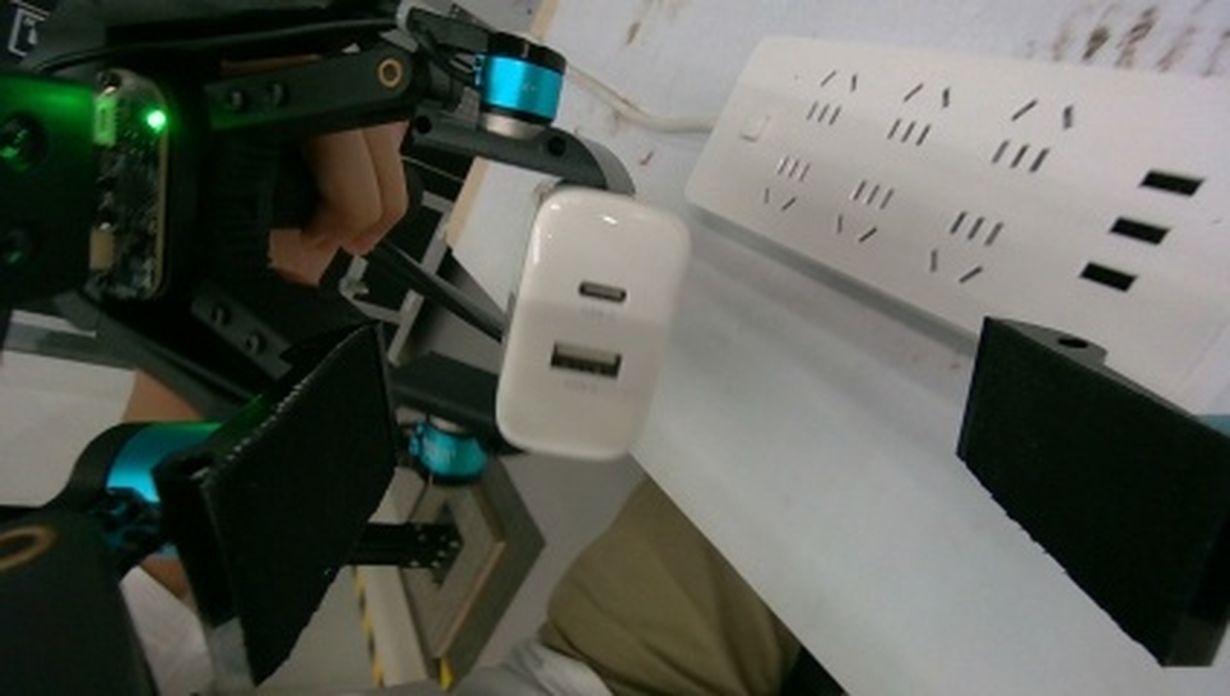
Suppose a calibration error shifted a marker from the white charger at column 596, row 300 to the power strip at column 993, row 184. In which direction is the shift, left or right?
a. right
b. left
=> a
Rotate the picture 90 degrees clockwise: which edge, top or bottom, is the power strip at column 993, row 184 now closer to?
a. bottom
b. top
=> a
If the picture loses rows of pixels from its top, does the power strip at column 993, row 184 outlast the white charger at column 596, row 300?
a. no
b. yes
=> a
